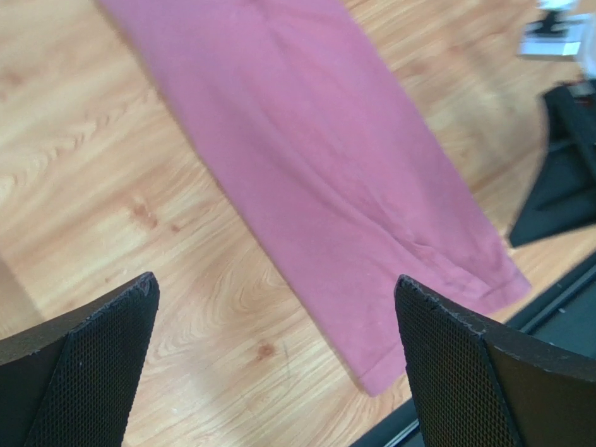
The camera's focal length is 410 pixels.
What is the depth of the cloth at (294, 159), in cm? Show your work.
True size ≈ 21.0 cm
Edge pixels: (232, 202), (400, 87)
Size in pixels = √((400 − 232)² + (202 − 87)²) = 204 px
Depth = focal length × true size ÷ size in pixels = 410 × 21.0 ÷ 204 = 42.2 cm
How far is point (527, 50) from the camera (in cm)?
31.3
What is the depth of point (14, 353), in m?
0.076
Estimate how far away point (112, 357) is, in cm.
10.7
